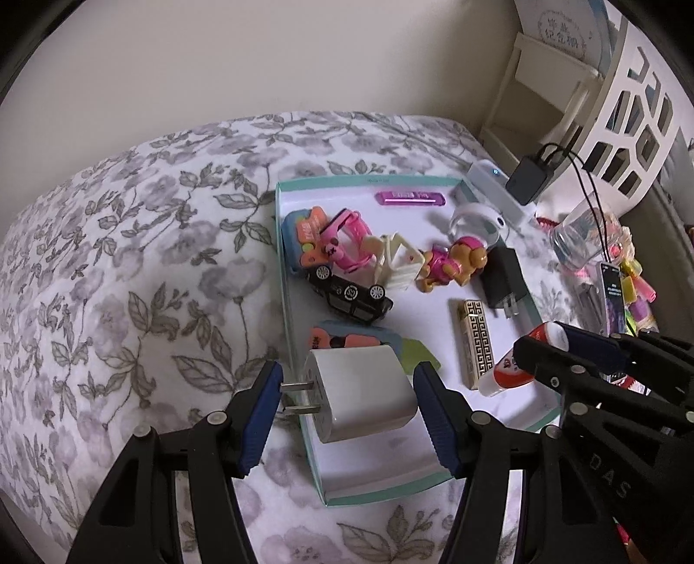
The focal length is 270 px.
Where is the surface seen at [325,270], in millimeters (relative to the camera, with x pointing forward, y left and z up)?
(201, 15, 21)

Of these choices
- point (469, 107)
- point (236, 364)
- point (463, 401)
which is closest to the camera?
point (463, 401)

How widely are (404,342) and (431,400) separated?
11.1cm

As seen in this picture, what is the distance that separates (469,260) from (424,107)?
43.0 cm

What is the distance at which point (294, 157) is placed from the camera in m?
0.33

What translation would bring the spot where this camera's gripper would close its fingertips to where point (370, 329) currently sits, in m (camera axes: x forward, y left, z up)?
(0.069, -0.019, 0.011)

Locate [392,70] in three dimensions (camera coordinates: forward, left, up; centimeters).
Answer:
(36.5, -8.9, 43.3)

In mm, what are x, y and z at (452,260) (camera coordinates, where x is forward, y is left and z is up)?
(230, -98, 35)

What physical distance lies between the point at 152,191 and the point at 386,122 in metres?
0.40

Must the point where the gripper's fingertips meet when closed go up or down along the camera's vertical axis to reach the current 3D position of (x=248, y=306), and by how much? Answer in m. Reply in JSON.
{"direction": "up", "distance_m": 0.027}

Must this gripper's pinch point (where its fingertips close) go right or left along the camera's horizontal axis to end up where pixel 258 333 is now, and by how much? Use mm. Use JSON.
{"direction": "left", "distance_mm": 72}

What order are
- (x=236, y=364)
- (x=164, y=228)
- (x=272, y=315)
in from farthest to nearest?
1. (x=164, y=228)
2. (x=272, y=315)
3. (x=236, y=364)

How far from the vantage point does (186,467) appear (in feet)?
0.20

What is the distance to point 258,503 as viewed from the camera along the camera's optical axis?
0.15m

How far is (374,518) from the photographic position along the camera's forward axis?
15.0 centimetres

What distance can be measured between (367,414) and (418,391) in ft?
0.08

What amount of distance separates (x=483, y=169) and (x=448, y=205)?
0.335 feet

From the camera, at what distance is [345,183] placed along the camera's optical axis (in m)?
0.28

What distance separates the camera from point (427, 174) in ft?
1.10

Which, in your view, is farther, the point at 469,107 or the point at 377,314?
the point at 469,107

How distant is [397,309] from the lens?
0.23 meters

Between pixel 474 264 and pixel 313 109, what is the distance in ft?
1.37

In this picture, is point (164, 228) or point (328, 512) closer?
point (328, 512)

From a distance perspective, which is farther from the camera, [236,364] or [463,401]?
[236,364]

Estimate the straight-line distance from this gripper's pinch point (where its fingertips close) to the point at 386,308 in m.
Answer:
0.08

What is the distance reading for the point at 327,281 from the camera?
203 mm

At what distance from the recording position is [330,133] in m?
0.37
